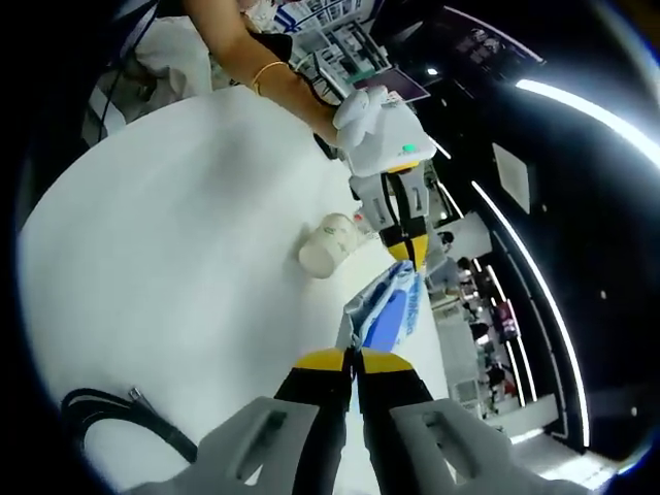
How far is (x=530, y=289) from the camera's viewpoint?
12.461 feet

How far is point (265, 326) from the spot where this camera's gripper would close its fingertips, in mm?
130

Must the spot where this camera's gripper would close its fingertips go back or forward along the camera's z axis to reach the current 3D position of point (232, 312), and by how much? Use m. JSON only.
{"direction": "forward", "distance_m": 0.051}

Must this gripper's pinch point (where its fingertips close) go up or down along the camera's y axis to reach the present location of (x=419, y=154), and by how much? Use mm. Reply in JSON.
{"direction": "up", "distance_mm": 133}

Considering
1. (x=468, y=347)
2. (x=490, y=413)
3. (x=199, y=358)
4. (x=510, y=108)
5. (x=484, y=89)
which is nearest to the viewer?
(x=199, y=358)

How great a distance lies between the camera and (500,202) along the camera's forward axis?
13.115 feet

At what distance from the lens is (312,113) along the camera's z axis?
0.219 m

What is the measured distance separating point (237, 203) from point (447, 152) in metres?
5.562

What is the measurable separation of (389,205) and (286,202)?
175 millimetres

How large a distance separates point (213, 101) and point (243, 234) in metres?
0.246

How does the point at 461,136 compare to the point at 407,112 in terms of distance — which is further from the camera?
the point at 461,136

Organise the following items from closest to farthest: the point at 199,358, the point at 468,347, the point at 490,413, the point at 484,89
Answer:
the point at 199,358 < the point at 468,347 < the point at 484,89 < the point at 490,413

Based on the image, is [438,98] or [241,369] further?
[438,98]

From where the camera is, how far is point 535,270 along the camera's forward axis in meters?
3.098

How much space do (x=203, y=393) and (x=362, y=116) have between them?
25.0 cm

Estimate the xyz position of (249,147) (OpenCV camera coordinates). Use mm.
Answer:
(-163, -164, 292)

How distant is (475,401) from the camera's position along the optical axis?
176.8 centimetres

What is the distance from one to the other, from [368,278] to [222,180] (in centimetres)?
37.0

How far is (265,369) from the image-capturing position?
0.593 ft

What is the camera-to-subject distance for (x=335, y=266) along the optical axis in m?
0.280

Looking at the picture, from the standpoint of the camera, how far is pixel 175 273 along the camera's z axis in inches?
5.53

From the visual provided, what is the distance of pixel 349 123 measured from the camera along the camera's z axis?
0.488 feet

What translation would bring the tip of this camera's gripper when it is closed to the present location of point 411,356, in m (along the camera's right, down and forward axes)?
(0.158, 0.238, 0.421)

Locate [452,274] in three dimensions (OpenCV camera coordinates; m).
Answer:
(1.488, 0.343, 2.998)

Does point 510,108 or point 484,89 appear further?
point 484,89

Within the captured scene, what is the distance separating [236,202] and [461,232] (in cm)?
543.3

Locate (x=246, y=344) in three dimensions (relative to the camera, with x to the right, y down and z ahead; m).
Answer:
(-0.099, 0.088, 0.177)
